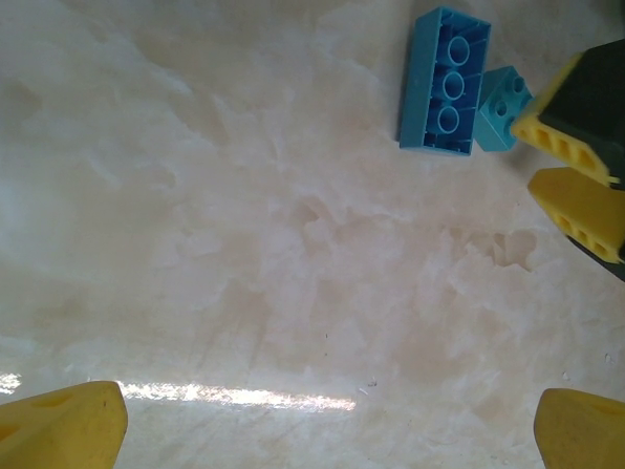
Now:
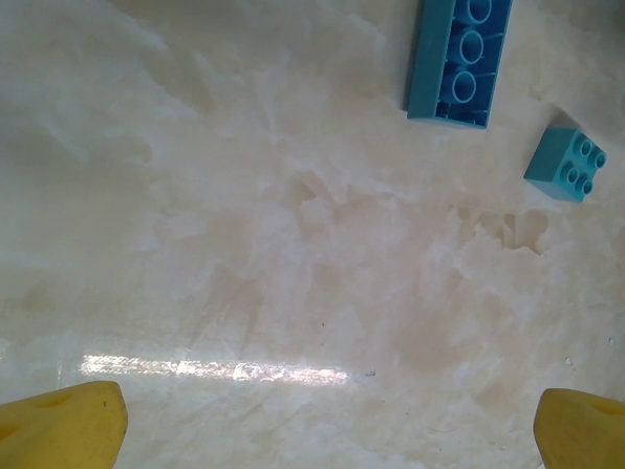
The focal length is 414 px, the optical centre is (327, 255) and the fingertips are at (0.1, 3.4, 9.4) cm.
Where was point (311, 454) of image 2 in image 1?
[318, 462]
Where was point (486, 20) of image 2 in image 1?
[465, 62]
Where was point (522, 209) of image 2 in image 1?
[511, 229]
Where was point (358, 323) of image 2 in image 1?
[359, 335]
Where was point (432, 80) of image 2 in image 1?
[420, 113]
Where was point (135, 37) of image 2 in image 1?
[164, 83]
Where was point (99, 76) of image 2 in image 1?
[132, 116]
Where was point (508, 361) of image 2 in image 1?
[505, 374]
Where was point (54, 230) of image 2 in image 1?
[89, 246]
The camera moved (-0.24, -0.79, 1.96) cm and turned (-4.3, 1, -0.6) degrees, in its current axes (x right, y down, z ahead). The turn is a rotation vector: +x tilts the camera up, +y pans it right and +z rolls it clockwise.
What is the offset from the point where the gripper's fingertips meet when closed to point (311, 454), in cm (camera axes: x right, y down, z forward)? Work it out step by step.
In image 1: (318, 462)
Lens distortion: small
Without the rotation = (318, 462) rotated by (4.3, -1, 0.6) degrees = (309, 424)
Parallax in y = 424 - 454 = -30 px
Pixels from centre = 424 - 255 = 169 px
Depth = (focal length * move down - pixels from centre * move ahead) / parallax = (414 * (-0.79) - 169 * 1.96) / (-30) = (-327.06 - 331.24) / (-30) = -658.3 / (-30) = 21.9 cm
Right of the camera = (x - centre x) * depth / focal length = (311 - 327) * 21.9 / 414 = -0.8 cm
Down from the camera = (y - centre y) * depth / focal length = (454 - 255) * 21.9 / 414 = 10.5 cm
From the fingertips = (right, down, depth) - fingertips = (-0.8, 10.5, 21.9) - (0.1, 3.4, 9.4) = (-0.9, 7.1, 12.5) cm
Between the fingers? no
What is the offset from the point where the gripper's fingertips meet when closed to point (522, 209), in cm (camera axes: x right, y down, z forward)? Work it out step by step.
In image 1: (511, 229)
Lens distortion: small
Without the rotation = (511, 229) rotated by (4.3, -1, 0.6) degrees = (504, 200)
Parallax in x = 504 - 522 = -18 px
Pixels from centre = 504 - 327 = 177 px
Depth = (focal length * move right - pixels from centre * move ahead) / parallax = (414 * (-0.24) - 177 * 1.96) / (-18) = (-99.36 - 346.92) / (-18) = -446.28 / (-18) = 24.8 cm
Right of the camera = (x - centre x) * depth / focal length = (522 - 327) * 24.8 / 414 = 11.7 cm
Down from the camera = (y - centre y) * depth / focal length = (209 - 255) * 24.8 / 414 = -2.8 cm
From the fingertips = (right, down, depth) - fingertips = (11.7, -2.8, 24.8) - (0.1, 3.4, 9.4) = (11.6, -6.2, 15.4) cm
Between the fingers? no
